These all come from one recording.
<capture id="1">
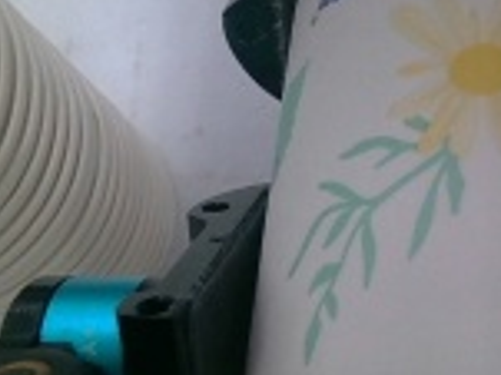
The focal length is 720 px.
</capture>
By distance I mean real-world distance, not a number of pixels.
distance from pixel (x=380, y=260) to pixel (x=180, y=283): 22 mm
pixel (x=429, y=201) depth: 62 mm
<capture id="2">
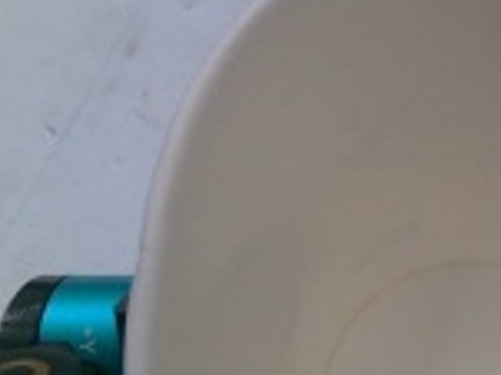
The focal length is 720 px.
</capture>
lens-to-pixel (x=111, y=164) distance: 190 mm
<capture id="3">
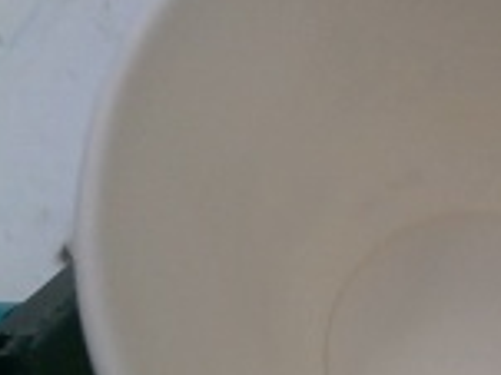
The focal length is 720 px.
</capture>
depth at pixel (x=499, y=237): 134 mm
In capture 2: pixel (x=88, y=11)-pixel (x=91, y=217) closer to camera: pixel (x=91, y=217)
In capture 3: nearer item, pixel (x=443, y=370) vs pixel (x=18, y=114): pixel (x=443, y=370)
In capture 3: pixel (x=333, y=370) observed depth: 131 mm
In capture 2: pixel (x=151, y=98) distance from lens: 196 mm
